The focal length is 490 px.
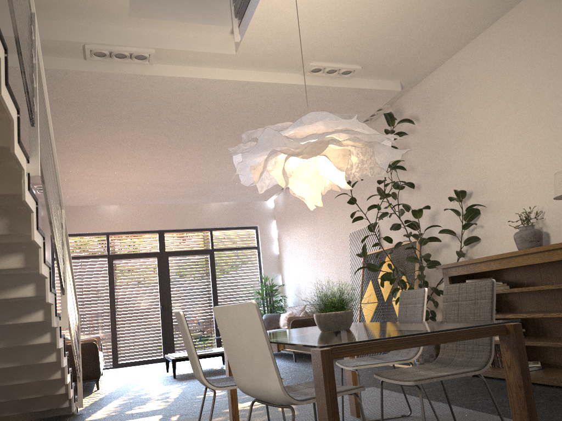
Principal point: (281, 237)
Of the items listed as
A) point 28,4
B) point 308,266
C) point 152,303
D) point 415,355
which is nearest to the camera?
point 28,4

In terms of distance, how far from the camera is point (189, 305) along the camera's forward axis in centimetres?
1098

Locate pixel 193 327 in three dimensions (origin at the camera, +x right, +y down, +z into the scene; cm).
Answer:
(-197, 203, 1093)

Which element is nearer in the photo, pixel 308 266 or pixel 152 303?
pixel 308 266

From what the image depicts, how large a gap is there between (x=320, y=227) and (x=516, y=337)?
717 cm

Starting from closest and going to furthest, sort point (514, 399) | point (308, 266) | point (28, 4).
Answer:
point (514, 399), point (28, 4), point (308, 266)

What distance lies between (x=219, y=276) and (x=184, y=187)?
8.61 feet

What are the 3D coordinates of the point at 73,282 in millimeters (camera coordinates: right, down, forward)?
(-2091, 457, 4892)

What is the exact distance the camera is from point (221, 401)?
499cm

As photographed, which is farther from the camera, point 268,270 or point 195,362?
point 268,270

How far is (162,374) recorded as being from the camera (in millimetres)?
8178

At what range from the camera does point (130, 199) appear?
1002 cm

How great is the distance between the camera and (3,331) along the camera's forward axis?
3.82m

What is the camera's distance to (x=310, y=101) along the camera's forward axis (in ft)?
20.1

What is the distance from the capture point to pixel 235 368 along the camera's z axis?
2383 mm

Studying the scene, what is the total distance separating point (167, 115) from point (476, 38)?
3.70 meters

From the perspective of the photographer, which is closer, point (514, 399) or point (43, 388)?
point (514, 399)

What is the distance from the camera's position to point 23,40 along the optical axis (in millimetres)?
2463

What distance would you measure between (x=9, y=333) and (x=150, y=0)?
329 centimetres

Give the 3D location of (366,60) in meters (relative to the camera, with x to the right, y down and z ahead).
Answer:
(0.96, -2.00, 5.48)

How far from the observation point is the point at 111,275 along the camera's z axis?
1049 centimetres

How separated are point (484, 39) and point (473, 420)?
12.8 feet

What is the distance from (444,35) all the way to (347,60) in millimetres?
1049
